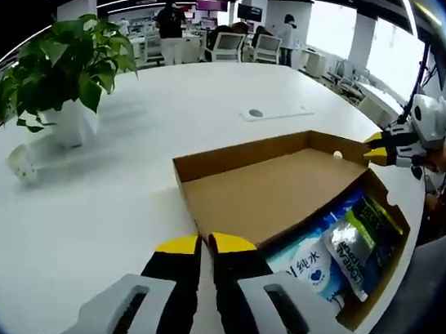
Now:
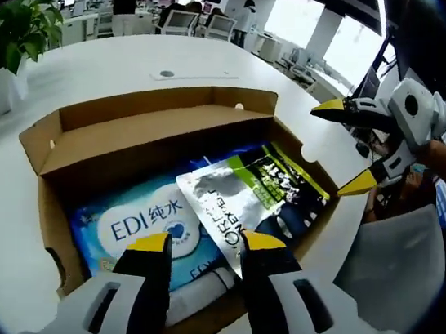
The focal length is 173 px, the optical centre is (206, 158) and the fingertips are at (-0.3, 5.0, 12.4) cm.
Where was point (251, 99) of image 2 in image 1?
[350, 149]
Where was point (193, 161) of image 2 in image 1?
[325, 218]
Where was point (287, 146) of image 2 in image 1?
[378, 194]
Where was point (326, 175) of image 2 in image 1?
[402, 216]
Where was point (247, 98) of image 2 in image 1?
[345, 148]
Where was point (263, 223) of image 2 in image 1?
[369, 259]
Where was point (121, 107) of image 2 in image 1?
[236, 159]
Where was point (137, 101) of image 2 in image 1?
[249, 152]
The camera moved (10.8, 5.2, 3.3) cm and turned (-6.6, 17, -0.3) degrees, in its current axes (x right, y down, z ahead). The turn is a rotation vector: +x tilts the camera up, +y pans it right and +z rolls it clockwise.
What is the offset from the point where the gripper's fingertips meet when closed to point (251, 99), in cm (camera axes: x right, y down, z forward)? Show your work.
Same point in image 1: (350, 149)
Lens distortion: too large to triangulate
Depth by eye ~ 26.9 cm
Right of the camera ~ 7.5 cm
Down from the camera ~ -9.7 cm
Offset = (right, down, depth) - fingertips = (7.5, -9.7, 26.9) - (-0.3, 5.0, 12.4) = (7.8, -14.7, 14.5) cm
Is that point where the fingertips would close? no
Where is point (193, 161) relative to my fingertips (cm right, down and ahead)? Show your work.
Same point in image 1: (325, 218)
Lens distortion: too large to triangulate
Depth by eye ~ 18.7 cm
Right of the camera = (x - centre x) * depth / focal length = (193 - 206) * 18.7 / 173 = -1.4 cm
Down from the camera = (y - centre y) * depth / focal length = (161 - 158) * 18.7 / 173 = 0.3 cm
Offset = (right, down, depth) - fingertips = (-1.4, 0.3, 18.7) - (-0.3, 5.0, 12.4) = (-1.1, -4.7, 6.3) cm
Is that point where the fingertips would close? no
